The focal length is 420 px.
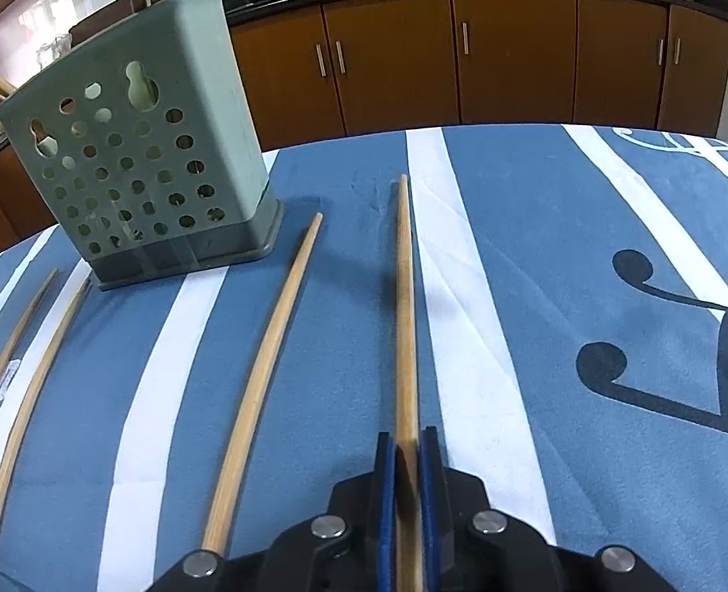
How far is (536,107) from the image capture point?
123.9 centimetres

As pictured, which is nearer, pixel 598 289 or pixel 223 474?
pixel 223 474

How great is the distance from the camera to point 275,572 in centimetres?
5.8

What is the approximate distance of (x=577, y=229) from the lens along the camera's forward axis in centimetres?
19.7

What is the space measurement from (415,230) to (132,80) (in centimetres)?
16.1

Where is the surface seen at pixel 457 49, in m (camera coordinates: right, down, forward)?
(0.266, -0.780, 1.113)

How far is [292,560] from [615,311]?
156mm

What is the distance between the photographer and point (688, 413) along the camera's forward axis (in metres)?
0.111

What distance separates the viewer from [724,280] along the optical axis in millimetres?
154

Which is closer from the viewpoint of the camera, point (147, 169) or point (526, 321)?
point (526, 321)

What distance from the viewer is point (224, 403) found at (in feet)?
0.505

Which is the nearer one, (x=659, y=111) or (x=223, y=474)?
(x=223, y=474)

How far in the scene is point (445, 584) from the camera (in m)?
0.058

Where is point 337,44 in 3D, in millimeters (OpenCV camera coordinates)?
(-99, -769, 1098)

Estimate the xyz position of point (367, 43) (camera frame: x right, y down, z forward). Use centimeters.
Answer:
(-1.1, -77.4, 110.3)

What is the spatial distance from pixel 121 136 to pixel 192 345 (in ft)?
0.357

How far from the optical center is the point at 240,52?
3.570 feet

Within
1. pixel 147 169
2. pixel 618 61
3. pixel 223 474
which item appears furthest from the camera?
pixel 618 61

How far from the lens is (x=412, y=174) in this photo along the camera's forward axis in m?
0.261

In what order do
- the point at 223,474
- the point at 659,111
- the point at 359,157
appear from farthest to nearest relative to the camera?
the point at 659,111 → the point at 359,157 → the point at 223,474

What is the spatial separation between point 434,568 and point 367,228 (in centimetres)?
18.2

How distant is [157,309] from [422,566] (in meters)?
0.184

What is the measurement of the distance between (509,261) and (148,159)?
18.2 cm
